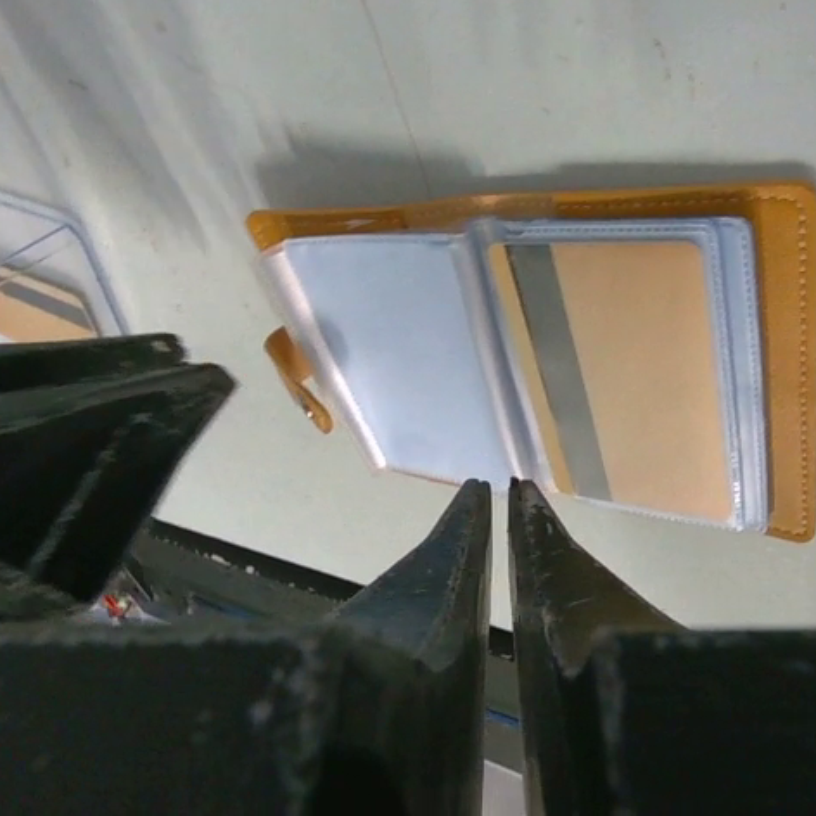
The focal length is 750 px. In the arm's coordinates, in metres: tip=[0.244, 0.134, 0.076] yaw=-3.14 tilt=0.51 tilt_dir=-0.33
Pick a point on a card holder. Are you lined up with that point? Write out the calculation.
Card holder: pixel (773, 206)
Where the gripper would land: (612, 332)
Offset right in the image ≈ 0.030 m
Offset up in the image ≈ 0.040 m
Image right, in the arm's axes = (cos(yaw), sin(yaw)) = (cos(-3.14), sin(-3.14)) = (-1.000, -0.002)
Image up, in the arm's axes = (-sin(yaw), cos(yaw)) = (0.002, -1.000)
Move = offset right · image right + offset up · image up = 0.030 · (-1.000, -0.002) + 0.040 · (0.002, -1.000) = (-0.030, -0.040) m
Target = tip + move = (0.244, 0.134) + (-0.030, -0.040) = (0.214, 0.094) m
Distance to move = √((-0.030)² + (-0.040)²) = 0.050 m
Lined up (within 0.02 m)? 0.050 ≥ 0.02, so no
